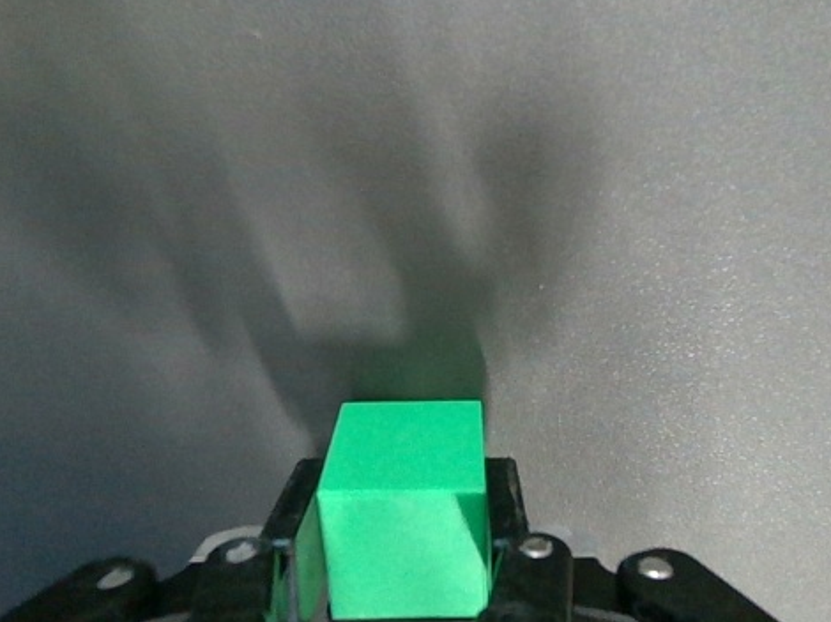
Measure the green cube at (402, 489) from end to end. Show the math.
Real size ≈ 4.7 cm
Endpoints: (400, 404), (405, 617)
Size in pixels = √((405 − 400)² + (617 − 404)²) = 213 px
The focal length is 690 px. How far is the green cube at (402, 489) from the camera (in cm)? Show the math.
Distance = focal length × real size / size in pixels = 690 × 4.7 / 213 = 15.2 cm
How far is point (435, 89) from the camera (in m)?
0.143
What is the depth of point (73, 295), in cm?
17.1
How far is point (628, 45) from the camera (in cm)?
13.6
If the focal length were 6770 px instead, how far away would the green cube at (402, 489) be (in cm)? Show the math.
Distance = focal length × real size / size in pixels = 6770 × 4.7 / 213 = 149.4 cm
